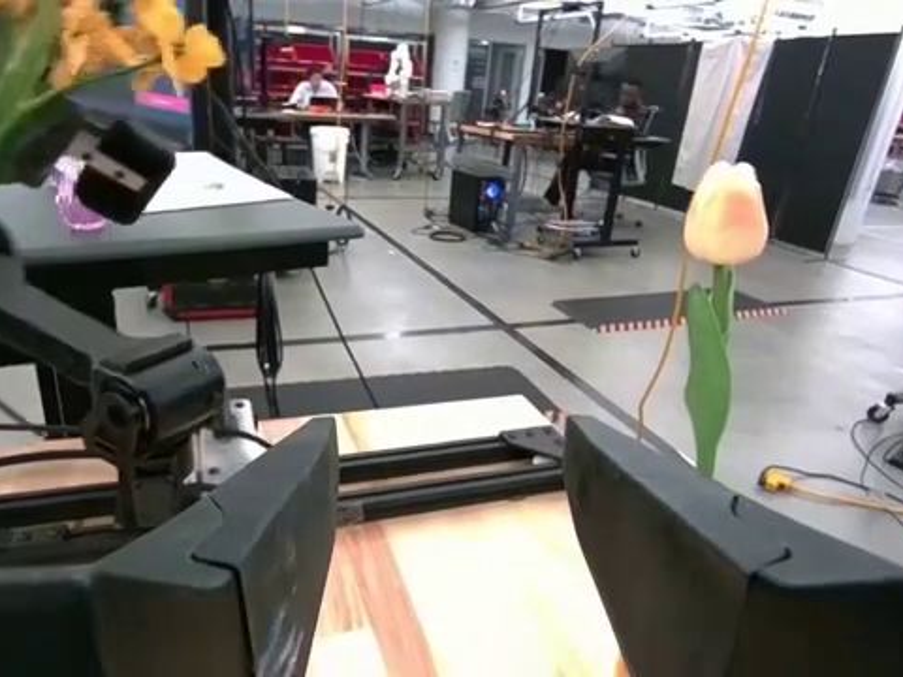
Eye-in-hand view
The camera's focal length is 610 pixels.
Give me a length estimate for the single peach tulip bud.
44 millimeters.
